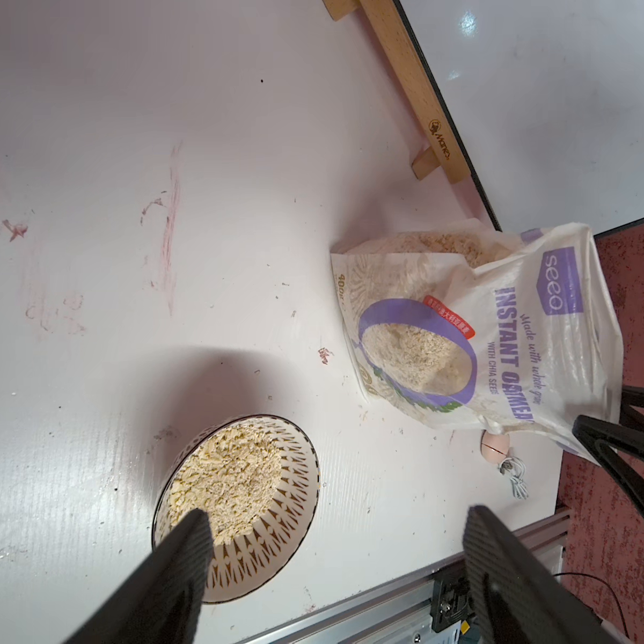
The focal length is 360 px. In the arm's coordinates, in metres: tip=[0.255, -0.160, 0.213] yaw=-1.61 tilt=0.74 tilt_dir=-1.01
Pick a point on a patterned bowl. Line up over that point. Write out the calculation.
Patterned bowl: pixel (250, 557)
Spot straight below the gripper: (167, 375)
Gap right in the image: about 0.043 m
Gap up in the image: about -0.123 m
Image right, in the arm's axes = (cos(yaw), sin(yaw)) = (cos(-1.61), sin(-1.61)) = (-0.039, -0.999)
Image up, in the arm's axes = (-sin(yaw), cos(yaw)) = (0.999, -0.039)
Move = gap right * image right + gap up * image up = 0.043 * (-0.039, -0.999) + (-0.123) * (0.999, -0.039) = (-0.125, -0.038) m
Target = tip + move = (0.255, -0.160) + (-0.125, -0.038) = (0.130, -0.198) m
Distance to move = sqrt((-0.125)^2 + (-0.038)^2) = 0.131 m
Lined up before moving (within 0.02 m)? 0.131 >= 0.02, so no
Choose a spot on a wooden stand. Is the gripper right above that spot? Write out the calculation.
Wooden stand: pixel (444, 153)
Spot straight below the gripper: (167, 375)
Gap right in the image: about 0.236 m
Gap up in the image: about 0.177 m
Image right, in the arm's axes = (cos(yaw), sin(yaw)) = (cos(-1.61), sin(-1.61)) = (-0.039, -0.999)
Image up, in the arm's axes = (-sin(yaw), cos(yaw)) = (0.999, -0.039)
Move = gap right * image right + gap up * image up = 0.236 * (-0.039, -0.999) + 0.177 * (0.999, -0.039) = (0.168, -0.243) m
Target = tip + move = (0.255, -0.160) + (0.168, -0.243) = (0.423, -0.403) m
Distance to move = sqrt(0.168^2 + (-0.243)^2) = 0.295 m
Lined up (within 0.02 m)? 0.295 >= 0.02, so no
